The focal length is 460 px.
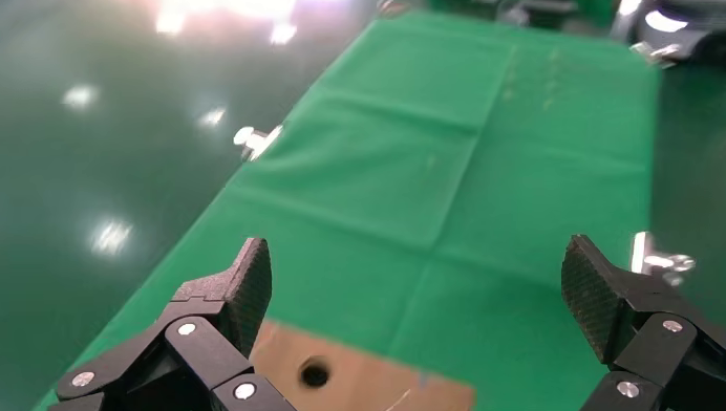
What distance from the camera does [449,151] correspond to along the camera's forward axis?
0.736 metres

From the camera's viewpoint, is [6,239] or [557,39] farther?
[557,39]

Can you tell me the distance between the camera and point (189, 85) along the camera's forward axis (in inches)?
33.80

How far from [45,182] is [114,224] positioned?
0.492 ft

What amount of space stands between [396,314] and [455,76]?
0.512 metres

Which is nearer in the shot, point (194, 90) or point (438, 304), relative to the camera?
point (438, 304)

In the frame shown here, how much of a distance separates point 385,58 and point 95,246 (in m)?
0.606

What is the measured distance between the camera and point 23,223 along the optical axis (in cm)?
65.6

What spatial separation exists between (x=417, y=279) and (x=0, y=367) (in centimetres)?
49.2

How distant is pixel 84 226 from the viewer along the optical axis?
653 millimetres

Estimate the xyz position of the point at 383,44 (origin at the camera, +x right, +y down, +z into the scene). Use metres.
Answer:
(0.044, -0.330, 0.950)

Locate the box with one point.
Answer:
(370, 394)

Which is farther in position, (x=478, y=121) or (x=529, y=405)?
(x=478, y=121)

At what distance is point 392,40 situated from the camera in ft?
3.145

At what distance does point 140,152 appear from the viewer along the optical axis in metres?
0.746

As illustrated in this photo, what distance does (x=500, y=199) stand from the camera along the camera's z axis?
66.4cm

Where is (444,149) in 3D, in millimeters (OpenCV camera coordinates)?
(133, -90, 740)

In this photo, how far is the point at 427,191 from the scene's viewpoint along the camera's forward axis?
682 mm
